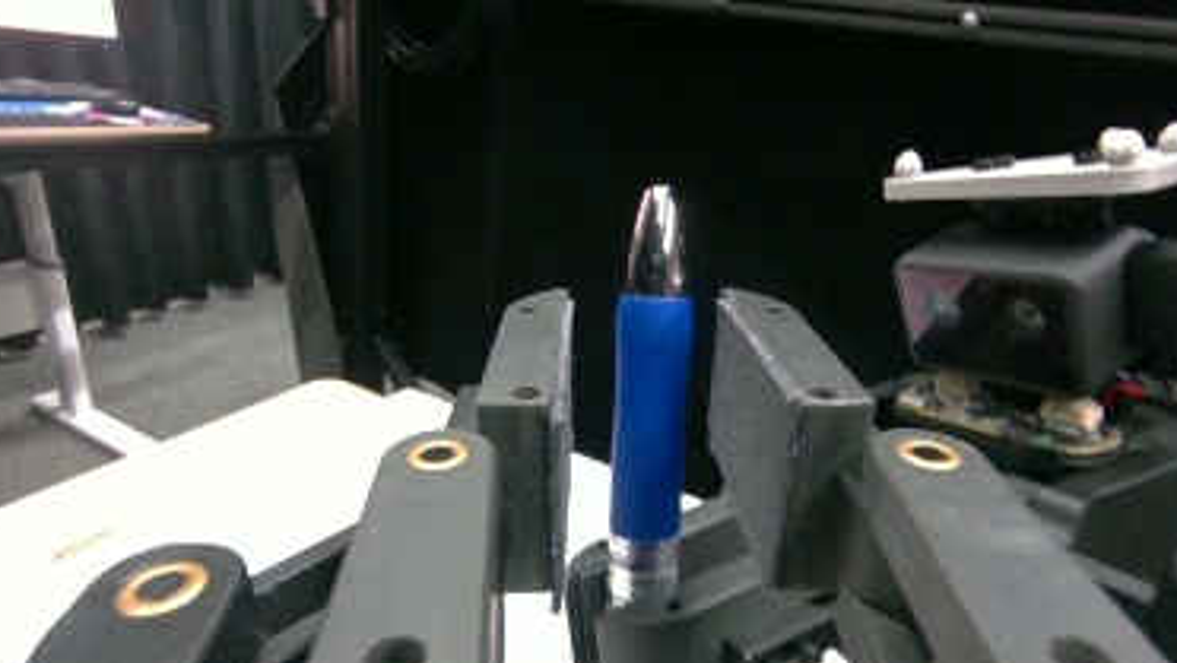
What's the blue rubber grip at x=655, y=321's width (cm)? ~1.1 cm
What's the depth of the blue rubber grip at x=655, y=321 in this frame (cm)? ~11.0 cm
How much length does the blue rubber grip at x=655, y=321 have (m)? ~0.040 m
